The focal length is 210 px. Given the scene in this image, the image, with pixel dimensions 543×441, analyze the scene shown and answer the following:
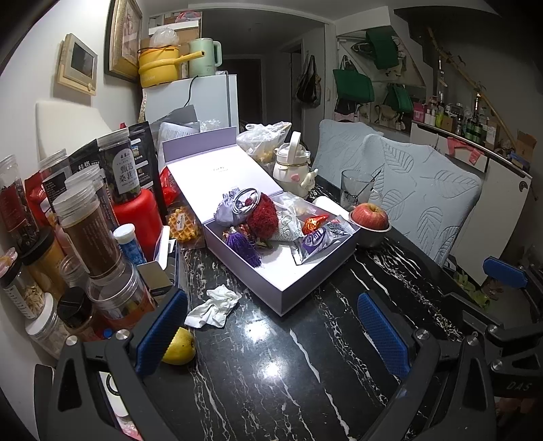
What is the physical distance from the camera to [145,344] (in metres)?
0.062

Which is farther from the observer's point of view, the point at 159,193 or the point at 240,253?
the point at 159,193

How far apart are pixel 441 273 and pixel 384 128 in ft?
7.411

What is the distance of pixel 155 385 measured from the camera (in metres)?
0.185

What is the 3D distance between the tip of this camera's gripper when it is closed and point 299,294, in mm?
188

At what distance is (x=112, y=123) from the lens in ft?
1.873

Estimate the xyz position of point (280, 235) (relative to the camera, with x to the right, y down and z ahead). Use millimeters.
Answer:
(20, 13, 420)

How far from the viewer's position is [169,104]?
2.744 feet

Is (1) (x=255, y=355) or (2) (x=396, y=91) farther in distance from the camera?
(2) (x=396, y=91)

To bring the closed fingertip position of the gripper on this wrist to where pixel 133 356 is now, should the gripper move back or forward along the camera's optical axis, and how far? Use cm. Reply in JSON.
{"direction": "back", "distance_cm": 7.5}

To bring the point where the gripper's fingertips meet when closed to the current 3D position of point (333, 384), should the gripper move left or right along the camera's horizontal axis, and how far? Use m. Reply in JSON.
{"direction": "right", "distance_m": 0.079}

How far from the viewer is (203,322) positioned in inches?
10.62

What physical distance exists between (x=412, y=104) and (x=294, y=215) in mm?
2672

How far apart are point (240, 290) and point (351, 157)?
83.4 cm

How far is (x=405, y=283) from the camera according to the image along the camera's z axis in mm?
326

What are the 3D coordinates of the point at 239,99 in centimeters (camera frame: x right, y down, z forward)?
(-57.4, -237.9, 326.6)

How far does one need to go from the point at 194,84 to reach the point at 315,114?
1.648m

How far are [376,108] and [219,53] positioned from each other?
6.375 ft

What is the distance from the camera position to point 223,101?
0.943 metres

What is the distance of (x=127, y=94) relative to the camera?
0.691 meters

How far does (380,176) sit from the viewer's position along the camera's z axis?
619mm

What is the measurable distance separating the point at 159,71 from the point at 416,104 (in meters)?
1.915

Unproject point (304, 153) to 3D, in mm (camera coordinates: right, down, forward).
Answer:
(88, -195, 506)

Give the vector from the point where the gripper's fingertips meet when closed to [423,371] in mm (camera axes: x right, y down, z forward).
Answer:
(50, 12, -89)

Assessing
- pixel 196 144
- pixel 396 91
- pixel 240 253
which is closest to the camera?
pixel 240 253

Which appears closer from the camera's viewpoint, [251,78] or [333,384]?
[333,384]

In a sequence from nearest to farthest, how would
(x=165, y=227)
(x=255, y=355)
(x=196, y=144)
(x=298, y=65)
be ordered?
(x=255, y=355) < (x=165, y=227) < (x=196, y=144) < (x=298, y=65)
